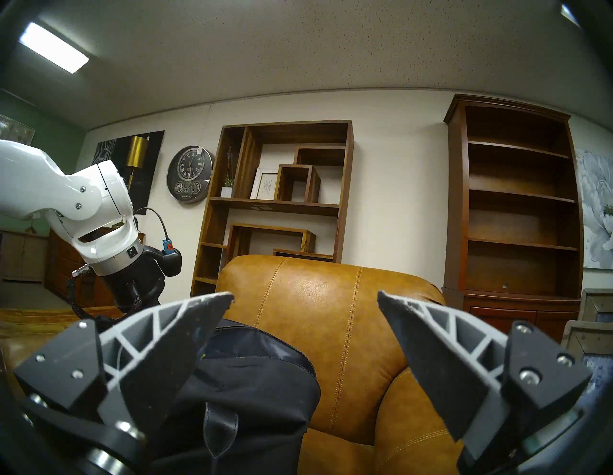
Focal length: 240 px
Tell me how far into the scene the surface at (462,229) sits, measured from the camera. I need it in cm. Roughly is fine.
131
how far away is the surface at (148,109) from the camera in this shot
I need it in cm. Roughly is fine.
265
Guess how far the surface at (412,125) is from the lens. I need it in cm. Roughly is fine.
180
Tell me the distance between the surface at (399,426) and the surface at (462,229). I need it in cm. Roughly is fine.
126
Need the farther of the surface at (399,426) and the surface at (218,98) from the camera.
surface at (218,98)
